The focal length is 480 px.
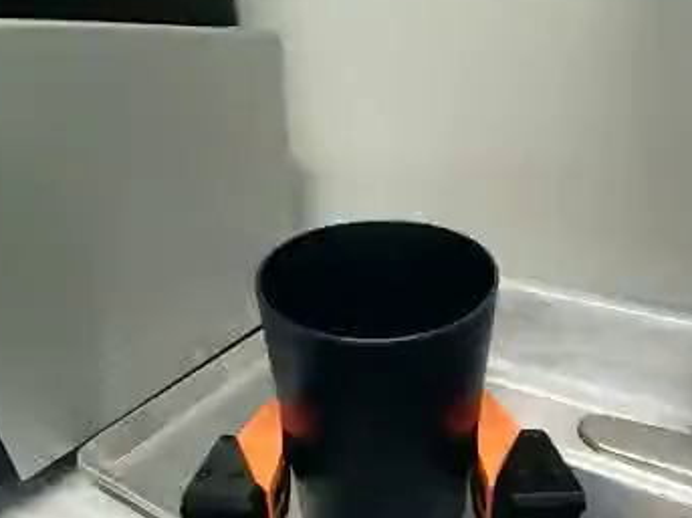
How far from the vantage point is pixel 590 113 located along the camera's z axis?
0.443 m

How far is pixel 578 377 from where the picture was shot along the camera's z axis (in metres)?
0.481

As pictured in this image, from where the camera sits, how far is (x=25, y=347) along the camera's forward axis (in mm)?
335

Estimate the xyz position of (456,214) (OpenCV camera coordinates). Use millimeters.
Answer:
(123, -47, 537)

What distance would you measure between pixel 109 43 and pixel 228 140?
0.409ft

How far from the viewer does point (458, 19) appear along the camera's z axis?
0.481m

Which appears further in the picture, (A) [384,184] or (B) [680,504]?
(A) [384,184]

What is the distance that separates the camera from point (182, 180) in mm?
429

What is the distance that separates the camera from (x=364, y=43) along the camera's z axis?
53.8 centimetres

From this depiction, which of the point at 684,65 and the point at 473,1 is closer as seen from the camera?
the point at 684,65

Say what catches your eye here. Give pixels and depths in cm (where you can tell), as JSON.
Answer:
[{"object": "black cup", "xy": [382, 452]}, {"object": "microwave", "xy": [97, 210], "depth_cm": 36.8}]

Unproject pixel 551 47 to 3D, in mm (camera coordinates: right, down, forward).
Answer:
(184, -186, 446)

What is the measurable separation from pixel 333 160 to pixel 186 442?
1.166 feet

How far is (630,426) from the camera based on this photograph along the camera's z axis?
410mm

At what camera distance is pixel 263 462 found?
0.142 metres

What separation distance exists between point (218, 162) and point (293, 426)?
14.71 inches

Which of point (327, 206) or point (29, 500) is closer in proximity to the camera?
point (29, 500)

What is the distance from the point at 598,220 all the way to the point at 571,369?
6.11 inches
